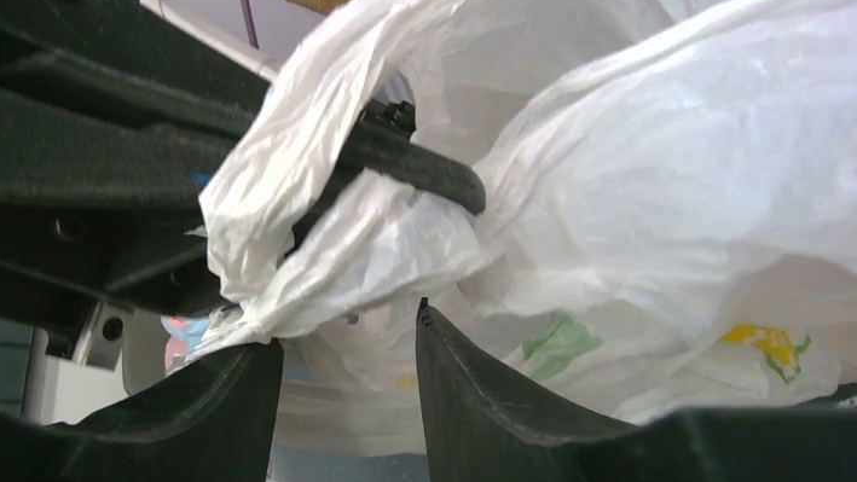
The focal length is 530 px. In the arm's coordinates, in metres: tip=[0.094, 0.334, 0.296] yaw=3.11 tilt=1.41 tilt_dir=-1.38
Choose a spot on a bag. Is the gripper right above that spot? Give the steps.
Bag: at (665, 238)
Going straight down, the gripper lands at: (348, 316)
Error right in the picture ≈ 0.076 m
Error up in the picture ≈ 0.002 m
Picture right, in the arm's axes = (cos(yaw), sin(yaw)) = (cos(3.11), sin(3.11)) = (-1.000, 0.032)
Picture up, in the arm's axes = (-sin(yaw), cos(yaw)) = (-0.032, -1.000)
Move = error right × picture right + error up × picture up = 0.076 × (-1.000, 0.032) + 0.002 × (-0.032, -1.000) = (-0.076, 0.000) m
New position = tip + move = (0.094, 0.334) + (-0.076, 0.000) = (0.018, 0.334) m
Length of the move = √((-0.076)² + 0.000²) = 0.076 m
Lined up (within 0.02 m)? 0.076 ≥ 0.02, so no
